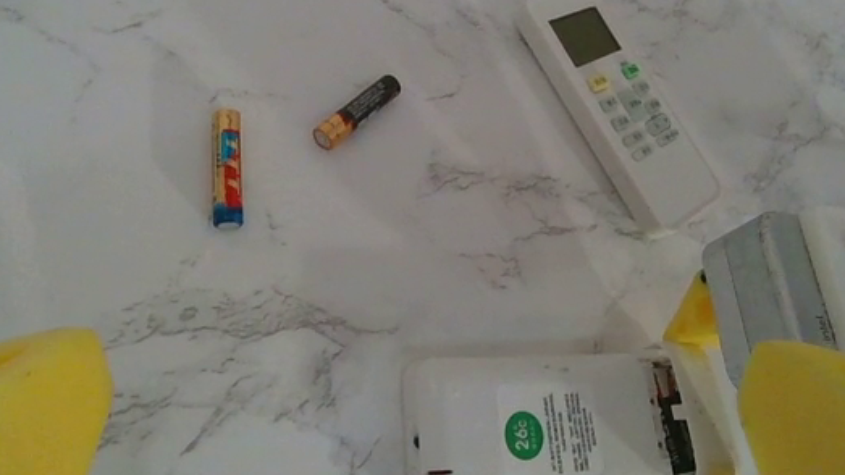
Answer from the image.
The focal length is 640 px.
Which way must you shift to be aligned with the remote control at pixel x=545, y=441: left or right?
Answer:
right
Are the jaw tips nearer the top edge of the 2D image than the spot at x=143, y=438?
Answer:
yes
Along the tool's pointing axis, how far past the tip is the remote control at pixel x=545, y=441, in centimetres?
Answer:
approx. 7.6 centimeters
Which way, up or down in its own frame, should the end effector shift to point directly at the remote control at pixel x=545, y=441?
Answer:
down
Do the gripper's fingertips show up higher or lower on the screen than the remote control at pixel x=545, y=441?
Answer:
higher
